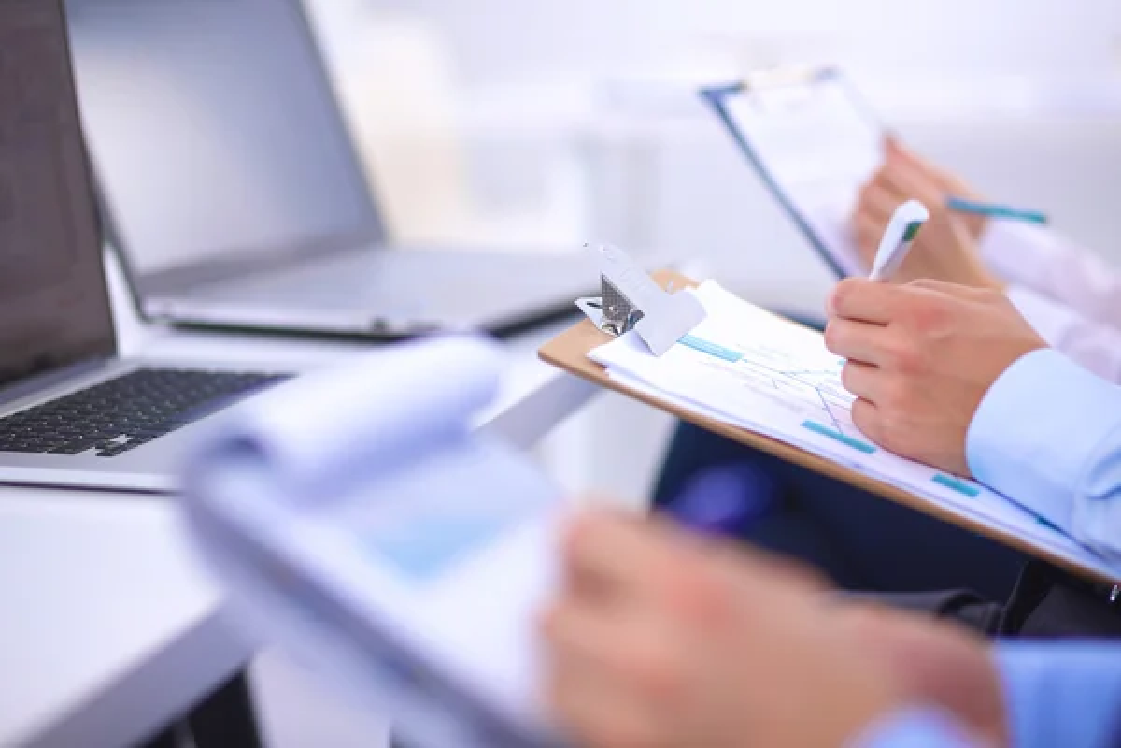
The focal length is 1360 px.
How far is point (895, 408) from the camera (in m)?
0.683
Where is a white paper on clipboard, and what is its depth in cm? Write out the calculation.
Location: (809, 152)
Edges: (772, 85), (865, 272)
Apparent size = sqrt((865 - 772)**2 + (272 - 85)**2) = 209 px
True size ~ 14.8 cm
Distance = focal length * true size / apparent size = 1360 * 14.8 / 209 = 96.3 cm
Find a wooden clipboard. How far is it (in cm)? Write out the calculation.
Location: (595, 373)
Edges: (555, 339), (1116, 580)
Apparent size = sqrt((1116 - 555)**2 + (580 - 339)**2) = 611 px
True size ~ 31.5 cm
Distance = focal length * true size / apparent size = 1360 * 31.5 / 611 = 70.1 cm
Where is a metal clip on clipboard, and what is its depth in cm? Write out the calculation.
Location: (638, 303)
Edges: (585, 247), (688, 333)
Apparent size = sqrt((688 - 585)**2 + (333 - 247)**2) = 134 px
True size ~ 7.1 cm
Distance = focal length * true size / apparent size = 1360 * 7.1 / 134 = 72.1 cm
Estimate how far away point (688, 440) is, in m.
1.013
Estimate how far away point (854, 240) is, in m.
0.922
